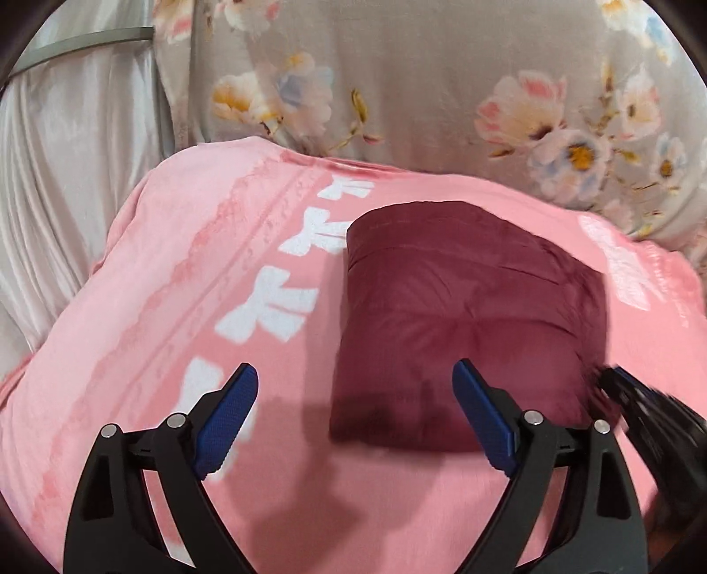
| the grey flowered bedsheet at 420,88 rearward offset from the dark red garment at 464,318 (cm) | 18.1 |
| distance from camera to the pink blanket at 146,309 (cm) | 27.7 |
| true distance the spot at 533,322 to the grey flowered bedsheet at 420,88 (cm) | 42.0 |
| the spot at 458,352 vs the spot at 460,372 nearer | spot at 460,372 |
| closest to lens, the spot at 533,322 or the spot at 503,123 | spot at 533,322 |
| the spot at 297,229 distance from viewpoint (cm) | 40.2 |
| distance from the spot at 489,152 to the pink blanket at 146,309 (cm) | 63.5 |
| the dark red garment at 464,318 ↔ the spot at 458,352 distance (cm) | 2.9 |
